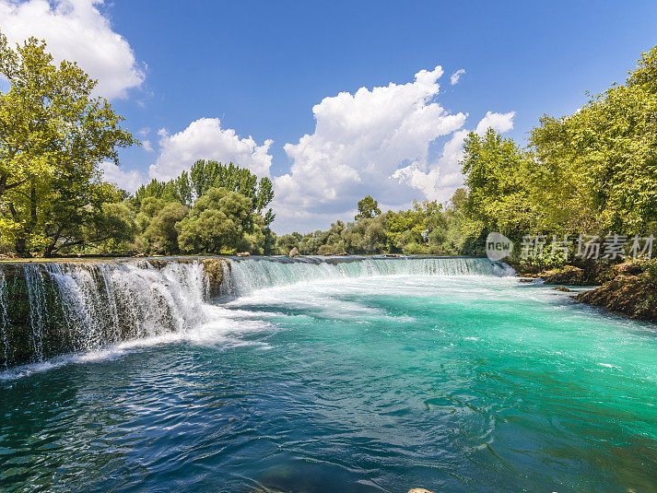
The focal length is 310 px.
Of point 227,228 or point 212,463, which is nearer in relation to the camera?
point 212,463

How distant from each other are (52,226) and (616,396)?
70.0 feet

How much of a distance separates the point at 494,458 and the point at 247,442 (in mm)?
2899

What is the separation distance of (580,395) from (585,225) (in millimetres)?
16798

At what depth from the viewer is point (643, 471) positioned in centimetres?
340

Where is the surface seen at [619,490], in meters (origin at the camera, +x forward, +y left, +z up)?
(3.09, -2.80, -2.35)

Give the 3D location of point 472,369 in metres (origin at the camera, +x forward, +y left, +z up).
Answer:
(6.53, -2.95, -2.54)

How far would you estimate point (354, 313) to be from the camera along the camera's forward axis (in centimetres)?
1205

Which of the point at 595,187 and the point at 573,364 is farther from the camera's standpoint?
the point at 595,187

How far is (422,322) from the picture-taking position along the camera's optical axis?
35.4ft

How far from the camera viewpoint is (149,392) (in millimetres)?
5349

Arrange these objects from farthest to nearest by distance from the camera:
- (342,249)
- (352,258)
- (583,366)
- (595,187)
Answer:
(342,249) > (352,258) > (595,187) > (583,366)

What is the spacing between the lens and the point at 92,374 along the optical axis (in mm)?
6218

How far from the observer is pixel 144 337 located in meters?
9.08

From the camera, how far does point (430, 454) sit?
3.68 meters

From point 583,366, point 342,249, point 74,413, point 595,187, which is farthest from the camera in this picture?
point 342,249

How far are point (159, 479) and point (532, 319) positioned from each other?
1212cm

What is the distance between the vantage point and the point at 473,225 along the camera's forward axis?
32.6 m

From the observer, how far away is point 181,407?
4800 millimetres

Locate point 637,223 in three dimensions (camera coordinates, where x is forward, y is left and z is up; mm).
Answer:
(9951, -9552, 707)

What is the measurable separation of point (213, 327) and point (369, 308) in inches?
247

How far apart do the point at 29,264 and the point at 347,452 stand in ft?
28.3

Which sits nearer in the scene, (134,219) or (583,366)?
(583,366)
